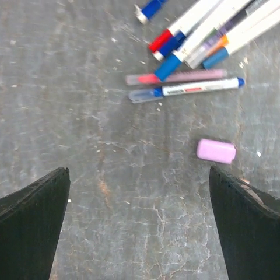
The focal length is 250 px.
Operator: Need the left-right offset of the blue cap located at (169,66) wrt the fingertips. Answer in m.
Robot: 0.034 metres to the right or so.
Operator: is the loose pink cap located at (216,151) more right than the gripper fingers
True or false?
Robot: True.
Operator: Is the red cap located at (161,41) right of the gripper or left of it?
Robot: Should be right.
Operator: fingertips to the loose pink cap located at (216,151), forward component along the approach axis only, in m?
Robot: Approx. 0.093 metres.
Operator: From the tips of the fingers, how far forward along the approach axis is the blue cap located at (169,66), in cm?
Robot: It's 16.4 centimetres.
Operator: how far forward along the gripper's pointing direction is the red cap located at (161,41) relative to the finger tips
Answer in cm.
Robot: I'd say 19.8 centimetres.
